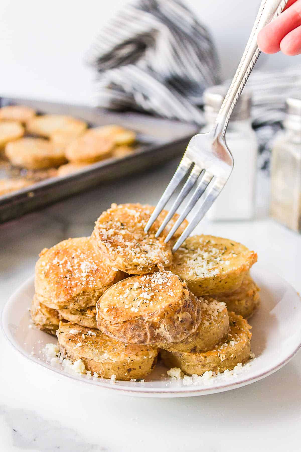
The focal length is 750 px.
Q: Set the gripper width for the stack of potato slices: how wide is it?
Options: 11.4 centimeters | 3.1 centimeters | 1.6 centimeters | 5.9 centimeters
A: 11.4 centimeters
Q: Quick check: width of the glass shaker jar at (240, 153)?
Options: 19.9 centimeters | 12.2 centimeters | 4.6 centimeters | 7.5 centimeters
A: 4.6 centimeters
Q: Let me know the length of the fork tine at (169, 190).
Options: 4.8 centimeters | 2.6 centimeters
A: 4.8 centimeters
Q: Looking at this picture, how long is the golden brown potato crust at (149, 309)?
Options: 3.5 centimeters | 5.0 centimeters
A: 5.0 centimeters
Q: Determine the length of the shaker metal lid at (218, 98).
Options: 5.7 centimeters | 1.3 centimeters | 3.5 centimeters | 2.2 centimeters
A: 3.5 centimeters
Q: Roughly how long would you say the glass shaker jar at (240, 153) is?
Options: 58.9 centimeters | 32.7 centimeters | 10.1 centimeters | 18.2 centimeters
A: 10.1 centimeters
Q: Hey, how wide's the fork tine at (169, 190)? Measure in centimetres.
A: 0.5 centimeters
